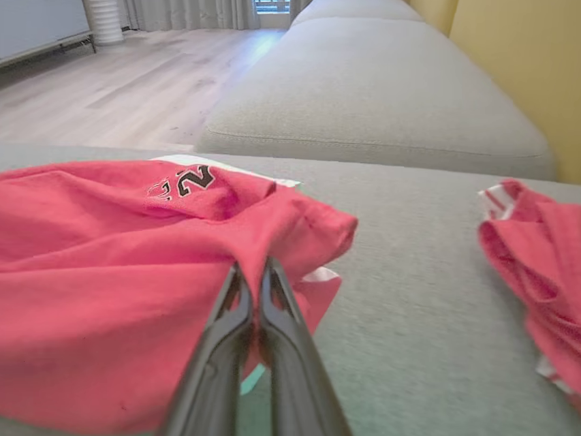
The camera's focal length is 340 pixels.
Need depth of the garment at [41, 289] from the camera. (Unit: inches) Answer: Close to 5.1 in.
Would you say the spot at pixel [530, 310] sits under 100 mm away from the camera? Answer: no
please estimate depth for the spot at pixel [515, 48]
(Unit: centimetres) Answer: Looks like 76.4 cm.
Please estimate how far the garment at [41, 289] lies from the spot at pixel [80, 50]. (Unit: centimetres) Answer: My estimate is 339.4 cm.
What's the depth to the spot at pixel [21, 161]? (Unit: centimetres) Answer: 36.0 cm, roughly.
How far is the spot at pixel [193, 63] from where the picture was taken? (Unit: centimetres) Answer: The spot at pixel [193, 63] sits about 226.6 cm away.
